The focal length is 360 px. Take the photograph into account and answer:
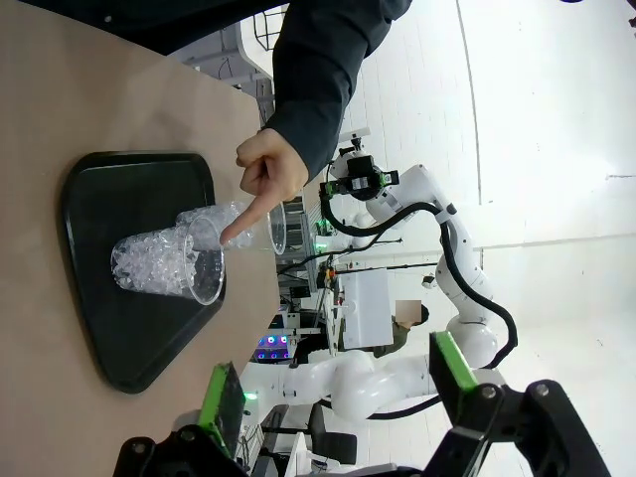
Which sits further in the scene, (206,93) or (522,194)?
(522,194)

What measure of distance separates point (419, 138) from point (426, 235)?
1040mm

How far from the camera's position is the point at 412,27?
10.743 ft

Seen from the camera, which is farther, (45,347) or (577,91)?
(577,91)

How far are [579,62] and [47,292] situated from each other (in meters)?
4.760

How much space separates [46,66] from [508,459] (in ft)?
10.835

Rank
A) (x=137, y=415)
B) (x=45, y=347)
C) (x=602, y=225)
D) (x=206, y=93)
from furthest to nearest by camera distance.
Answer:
(x=602, y=225) > (x=206, y=93) > (x=137, y=415) > (x=45, y=347)

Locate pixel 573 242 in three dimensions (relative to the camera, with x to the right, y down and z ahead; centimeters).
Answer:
(309.7, -1.9, 362.1)

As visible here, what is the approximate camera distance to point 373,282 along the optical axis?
2.666 meters

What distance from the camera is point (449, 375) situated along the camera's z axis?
0.113m

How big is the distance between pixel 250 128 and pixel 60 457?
775 millimetres

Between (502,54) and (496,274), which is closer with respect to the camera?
(502,54)

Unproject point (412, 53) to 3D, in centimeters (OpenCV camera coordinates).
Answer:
(99.0, -203.3, 336.6)

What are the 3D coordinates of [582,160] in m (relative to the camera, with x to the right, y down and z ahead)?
(3.077, -0.983, 3.332)

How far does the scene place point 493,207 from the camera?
3.715 meters

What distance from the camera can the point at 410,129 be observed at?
3.622 meters

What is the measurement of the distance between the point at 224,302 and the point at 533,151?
13.003 ft

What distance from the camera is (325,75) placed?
418 millimetres

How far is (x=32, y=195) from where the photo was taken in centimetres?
23.8

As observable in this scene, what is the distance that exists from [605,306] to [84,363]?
5416mm

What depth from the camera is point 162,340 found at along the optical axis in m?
0.430

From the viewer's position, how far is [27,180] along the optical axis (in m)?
0.232

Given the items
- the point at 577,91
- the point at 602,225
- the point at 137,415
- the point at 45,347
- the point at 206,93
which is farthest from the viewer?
the point at 602,225
